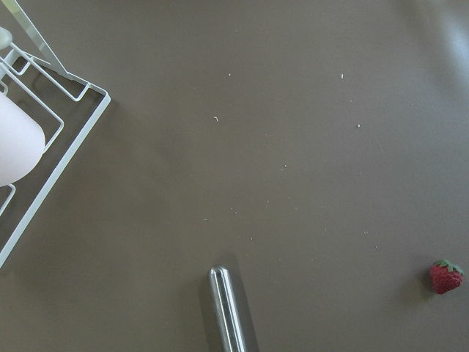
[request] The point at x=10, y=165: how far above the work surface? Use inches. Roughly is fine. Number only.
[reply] 4
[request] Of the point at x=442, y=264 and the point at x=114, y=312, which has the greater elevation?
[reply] point at x=442, y=264
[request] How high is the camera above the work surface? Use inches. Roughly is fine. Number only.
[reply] 15
